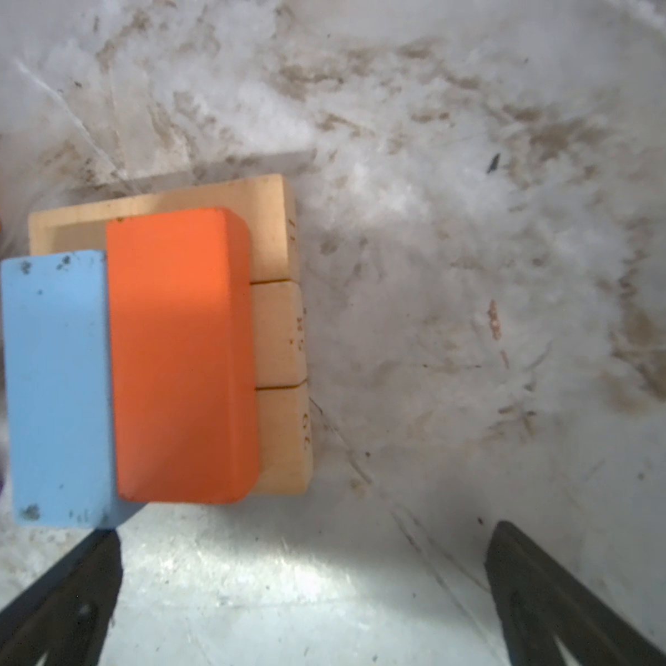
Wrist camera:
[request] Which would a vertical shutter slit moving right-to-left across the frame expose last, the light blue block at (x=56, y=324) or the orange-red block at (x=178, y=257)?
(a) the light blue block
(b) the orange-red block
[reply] (a) the light blue block
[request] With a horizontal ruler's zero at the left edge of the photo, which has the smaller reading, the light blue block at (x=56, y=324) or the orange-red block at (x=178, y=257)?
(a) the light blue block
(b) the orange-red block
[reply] (a) the light blue block
